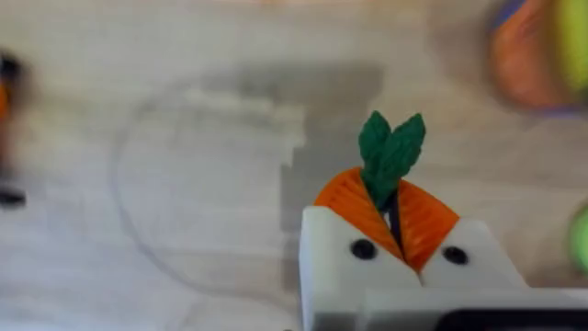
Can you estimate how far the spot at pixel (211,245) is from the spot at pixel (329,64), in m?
It's about 0.214 meters.
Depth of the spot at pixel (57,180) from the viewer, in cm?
Roughly 33.1 centimeters from the viewpoint.
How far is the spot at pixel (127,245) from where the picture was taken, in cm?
I'd estimate 34.1 centimeters.
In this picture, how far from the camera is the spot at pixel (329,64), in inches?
Maybe 12.6 inches.
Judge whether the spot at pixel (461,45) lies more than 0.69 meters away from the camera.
Nope
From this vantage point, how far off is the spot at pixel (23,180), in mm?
Its depth is about 330 millimeters.
